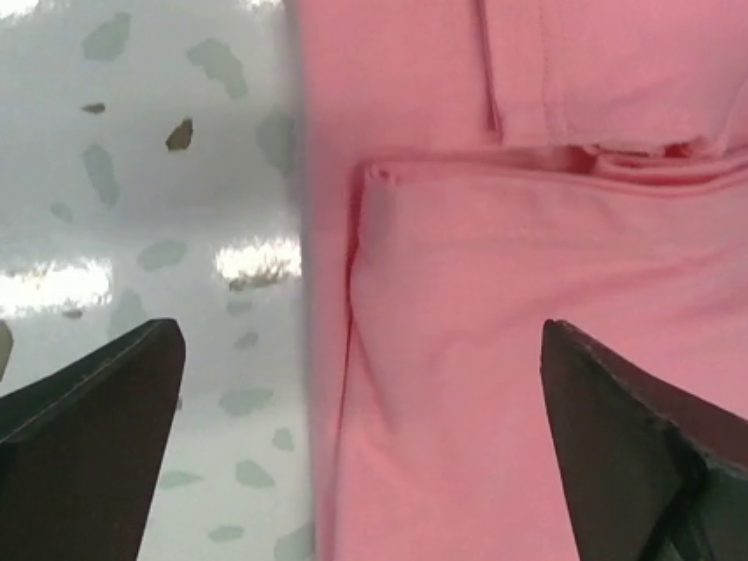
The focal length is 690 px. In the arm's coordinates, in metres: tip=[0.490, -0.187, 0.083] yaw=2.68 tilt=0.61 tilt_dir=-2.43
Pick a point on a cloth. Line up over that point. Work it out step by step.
Cloth: at (605, 25)
Where the gripper would land: (311, 239)
Gap right in the image ~ 0.094 m
Gap up in the image ~ 0.064 m
Image right, in the arm's axes = (cos(yaw), sin(yaw)) = (cos(2.68), sin(2.68)) = (-0.895, 0.445)
Image up, in the arm's axes = (-sin(yaw), cos(yaw)) = (-0.445, -0.895)
Move = gap right * image right + gap up * image up = 0.094 * (-0.895, 0.445) + 0.064 * (-0.445, -0.895) = (-0.113, -0.015) m
Goal = tip + move = (0.490, -0.187) + (-0.113, -0.015) = (0.377, -0.202) m
Length of the move = sqrt((-0.113)**2 + (-0.015)**2) = 0.114 m
Already lined up (within 0.02 m)? 0.114 >= 0.02, so no
